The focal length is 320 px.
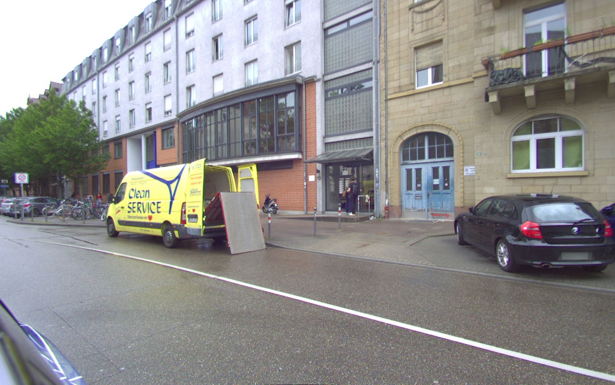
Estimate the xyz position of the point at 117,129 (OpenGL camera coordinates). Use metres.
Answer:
(-20.33, 6.56, -35.04)

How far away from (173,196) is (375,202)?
1132 cm

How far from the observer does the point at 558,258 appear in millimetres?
5420

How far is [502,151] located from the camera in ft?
37.3

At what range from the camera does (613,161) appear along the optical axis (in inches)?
376

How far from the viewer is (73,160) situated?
30944 millimetres

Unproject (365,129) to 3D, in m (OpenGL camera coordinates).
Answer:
(3.07, 2.93, -15.62)

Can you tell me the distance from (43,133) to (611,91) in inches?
1644

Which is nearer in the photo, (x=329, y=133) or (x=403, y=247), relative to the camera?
(x=403, y=247)

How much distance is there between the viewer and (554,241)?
5455mm

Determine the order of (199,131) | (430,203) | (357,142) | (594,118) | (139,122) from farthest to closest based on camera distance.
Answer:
(139,122), (199,131), (357,142), (430,203), (594,118)

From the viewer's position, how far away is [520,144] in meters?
11.5

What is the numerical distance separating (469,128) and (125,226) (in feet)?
43.3

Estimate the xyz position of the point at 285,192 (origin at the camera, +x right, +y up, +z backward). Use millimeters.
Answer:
(-1006, -40, -18689)

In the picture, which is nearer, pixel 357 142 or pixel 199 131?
pixel 357 142

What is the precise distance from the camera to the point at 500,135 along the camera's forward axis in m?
11.4

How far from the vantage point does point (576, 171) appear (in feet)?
32.8

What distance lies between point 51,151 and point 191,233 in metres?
31.2

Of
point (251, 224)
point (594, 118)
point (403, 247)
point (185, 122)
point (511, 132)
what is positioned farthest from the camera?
point (185, 122)

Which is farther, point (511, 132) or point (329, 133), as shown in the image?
point (329, 133)

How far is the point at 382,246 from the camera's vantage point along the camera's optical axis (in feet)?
28.7

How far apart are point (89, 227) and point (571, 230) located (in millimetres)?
18774

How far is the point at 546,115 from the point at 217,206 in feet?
36.4
